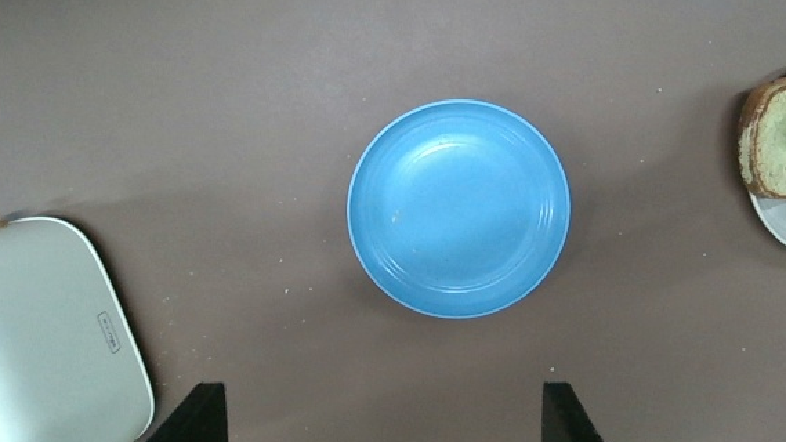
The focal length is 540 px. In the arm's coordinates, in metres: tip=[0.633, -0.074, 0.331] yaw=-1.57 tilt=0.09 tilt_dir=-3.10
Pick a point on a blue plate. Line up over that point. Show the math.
Blue plate: pixel (460, 191)
Spot straight below the gripper: (407, 197)
Gap right in the picture ≈ 0.048 m
Gap up in the picture ≈ 0.004 m
Picture right, in the arm's axes = (cos(yaw), sin(yaw)) = (cos(-1.57), sin(-1.57)) = (0.001, -1.000)
Picture up, in the arm's axes = (-sin(yaw), cos(yaw)) = (1.000, 0.001)
Move = gap right · picture right + gap up · picture up = 0.048 · (0.001, -1.000) + 0.004 · (1.000, 0.001) = (0.004, -0.048) m
Target = tip + move = (0.633, -0.074) + (0.004, -0.048) = (0.637, -0.122) m
Length of the move = √(0.004² + (-0.048)²) = 0.048 m
Lined up already (within 0.02 m)? 0.048 ≥ 0.02, so no
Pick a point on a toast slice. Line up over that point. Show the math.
Toast slice: pixel (785, 158)
Spot straight below the gripper: (407, 197)
Gap right in the picture ≈ 0.324 m
Gap up in the picture ≈ 0.031 m
Picture right, in the arm's axes = (cos(yaw), sin(yaw)) = (cos(-1.57), sin(-1.57)) = (0.001, -1.000)
Picture up, in the arm's axes = (-sin(yaw), cos(yaw)) = (1.000, 0.001)
Move = gap right · picture right + gap up · picture up = 0.324 · (0.001, -1.000) + 0.031 · (1.000, 0.001) = (0.031, -0.324) m
Target = tip + move = (0.633, -0.074) + (0.031, -0.324) = (0.664, -0.398) m
Length of the move = √(0.031² + (-0.324)²) = 0.325 m
Lined up already (within 0.02 m)? 0.325 ≥ 0.02, so no
